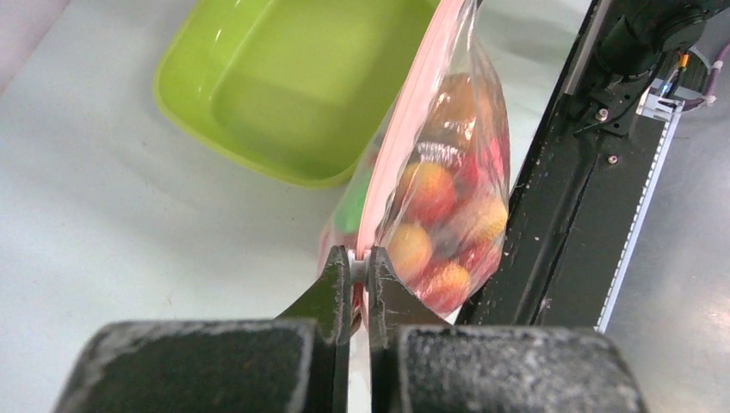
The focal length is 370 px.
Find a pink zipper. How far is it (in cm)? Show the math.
Position in the image: (429, 64)
Edge pixels: (391, 121), (417, 132)
Size in pixels = √((417 − 391)² + (132 − 121)²) = 28 px
Actual size ≈ 1.0 cm
Depth = focal length × actual size ÷ size in pixels = 370 × 1.0 ÷ 28 = 13.2 cm
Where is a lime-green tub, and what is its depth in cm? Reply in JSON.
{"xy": [280, 77], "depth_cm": 49.1}
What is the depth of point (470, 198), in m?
0.196
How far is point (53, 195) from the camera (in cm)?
48.5
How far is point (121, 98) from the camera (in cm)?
51.3
